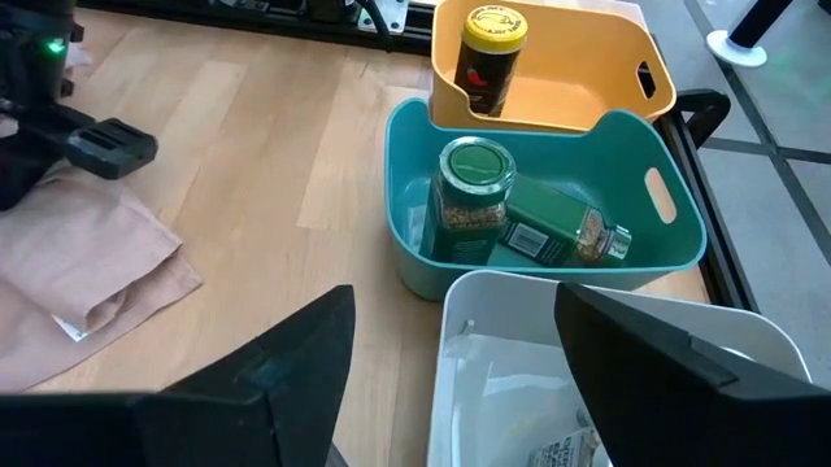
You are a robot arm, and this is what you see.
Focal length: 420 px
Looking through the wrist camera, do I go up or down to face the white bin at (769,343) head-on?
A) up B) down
B
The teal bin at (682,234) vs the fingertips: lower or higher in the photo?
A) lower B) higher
B
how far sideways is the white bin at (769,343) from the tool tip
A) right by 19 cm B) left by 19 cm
A
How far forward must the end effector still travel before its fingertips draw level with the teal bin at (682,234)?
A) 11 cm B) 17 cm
B
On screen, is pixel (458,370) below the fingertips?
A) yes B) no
A
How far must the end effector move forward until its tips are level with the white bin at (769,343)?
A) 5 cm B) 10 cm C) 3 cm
B
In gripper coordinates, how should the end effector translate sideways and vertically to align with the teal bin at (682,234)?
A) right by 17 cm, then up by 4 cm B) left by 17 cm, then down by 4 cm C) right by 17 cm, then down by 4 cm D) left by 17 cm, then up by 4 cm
C
